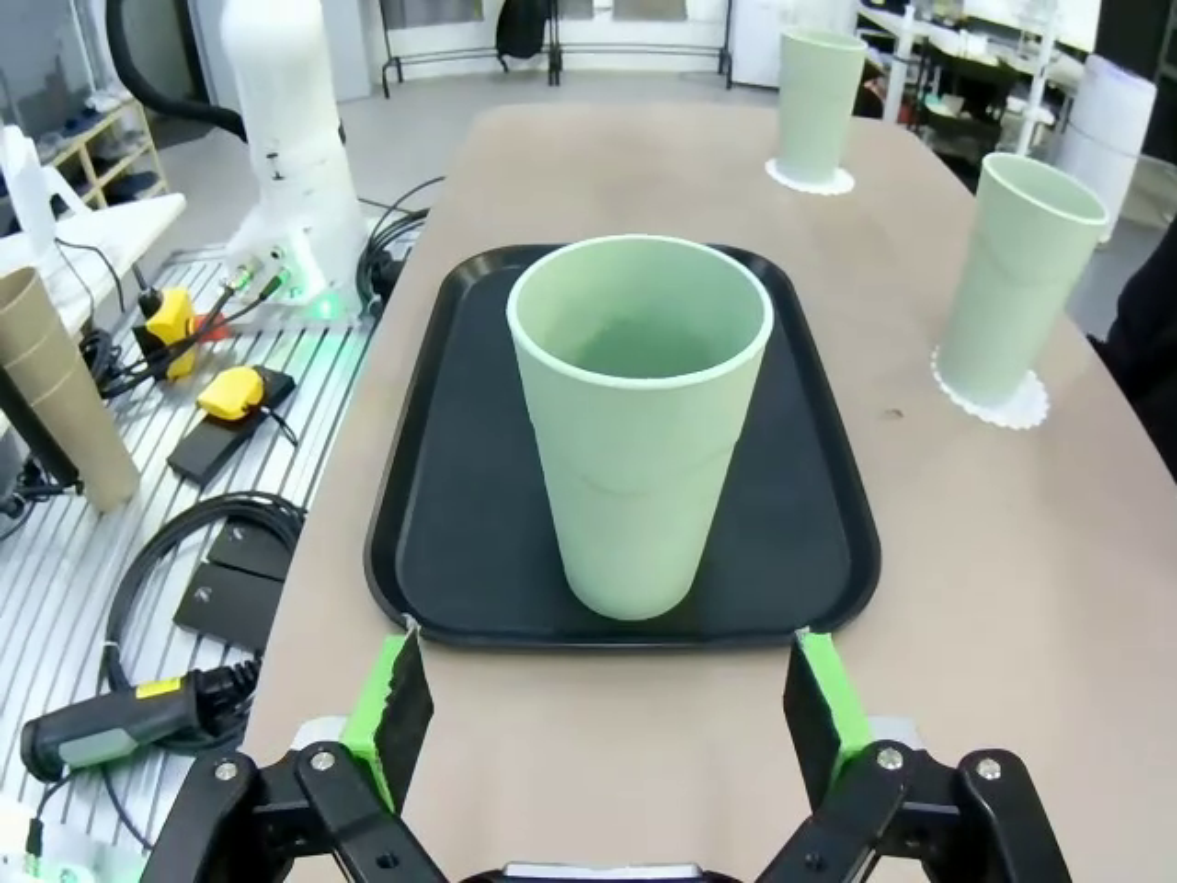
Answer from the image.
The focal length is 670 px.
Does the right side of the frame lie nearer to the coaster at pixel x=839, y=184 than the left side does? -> Yes.
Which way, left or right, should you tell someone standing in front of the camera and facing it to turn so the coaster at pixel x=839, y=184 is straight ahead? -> Left.
